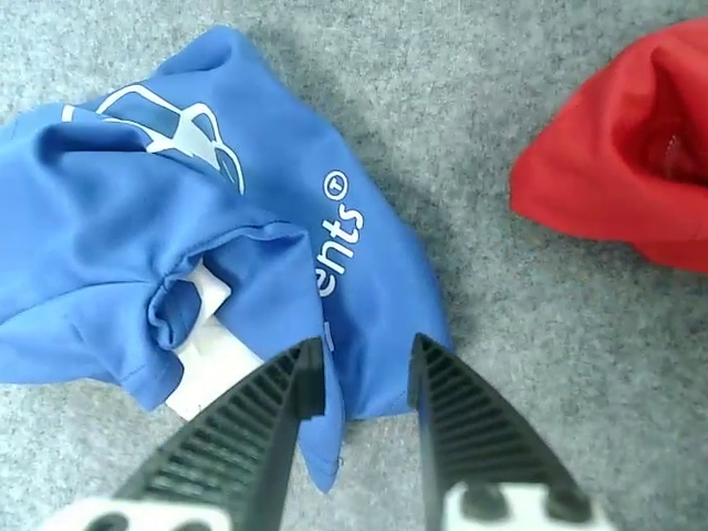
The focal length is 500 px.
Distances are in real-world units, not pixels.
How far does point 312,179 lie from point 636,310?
0.17m

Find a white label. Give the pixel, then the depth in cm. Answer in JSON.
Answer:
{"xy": [217, 355], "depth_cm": 21.9}

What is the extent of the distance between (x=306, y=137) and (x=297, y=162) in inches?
0.46

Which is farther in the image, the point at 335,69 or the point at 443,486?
the point at 335,69

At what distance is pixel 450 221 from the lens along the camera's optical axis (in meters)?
0.25

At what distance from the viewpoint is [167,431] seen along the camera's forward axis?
0.901ft

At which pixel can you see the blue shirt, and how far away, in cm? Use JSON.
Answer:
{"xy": [166, 221], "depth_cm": 19.0}

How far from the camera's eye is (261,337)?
0.698 ft

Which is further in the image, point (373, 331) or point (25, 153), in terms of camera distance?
point (373, 331)

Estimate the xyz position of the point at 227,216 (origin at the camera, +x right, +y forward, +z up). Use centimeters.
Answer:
(-4.8, 19.2, 2.0)

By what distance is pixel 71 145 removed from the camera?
7.50 inches

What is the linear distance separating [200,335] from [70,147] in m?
0.09

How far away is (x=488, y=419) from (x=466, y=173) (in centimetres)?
17.0

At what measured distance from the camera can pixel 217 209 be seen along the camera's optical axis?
19.2 centimetres

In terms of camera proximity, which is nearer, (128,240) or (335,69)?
(128,240)

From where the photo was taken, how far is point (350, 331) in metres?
0.23

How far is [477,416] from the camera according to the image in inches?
3.88

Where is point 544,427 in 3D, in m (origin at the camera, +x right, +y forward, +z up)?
(0.095, 0.248, -0.079)

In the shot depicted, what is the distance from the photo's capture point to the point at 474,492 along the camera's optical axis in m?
0.07
